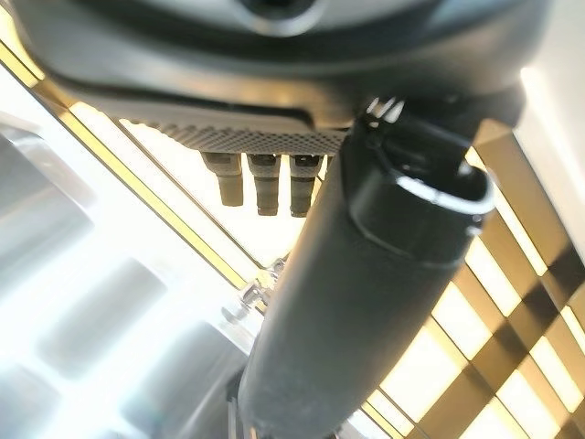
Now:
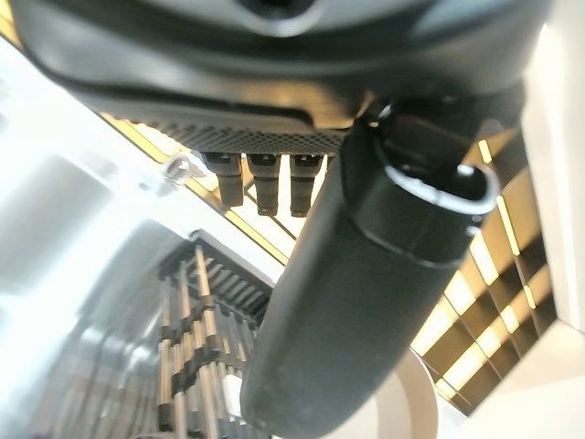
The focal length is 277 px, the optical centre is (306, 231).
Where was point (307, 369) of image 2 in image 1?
on the gripper
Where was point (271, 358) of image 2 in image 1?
on the gripper
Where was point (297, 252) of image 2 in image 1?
on the gripper
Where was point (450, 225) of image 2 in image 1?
on the gripper
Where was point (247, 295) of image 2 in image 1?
hidden
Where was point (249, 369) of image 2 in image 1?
on the gripper
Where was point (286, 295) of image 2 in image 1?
on the gripper
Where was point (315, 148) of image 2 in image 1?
on the gripper
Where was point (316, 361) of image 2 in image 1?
on the gripper
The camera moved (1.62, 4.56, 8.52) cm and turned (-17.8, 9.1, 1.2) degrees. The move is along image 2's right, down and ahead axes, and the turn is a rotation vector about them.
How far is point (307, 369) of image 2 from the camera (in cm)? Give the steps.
In image 1: it moves with the camera, so can't triangulate
Depth ≈ 7.3 cm
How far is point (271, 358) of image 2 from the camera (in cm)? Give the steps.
In image 1: it moves with the camera, so can't triangulate
Depth ≈ 7.8 cm
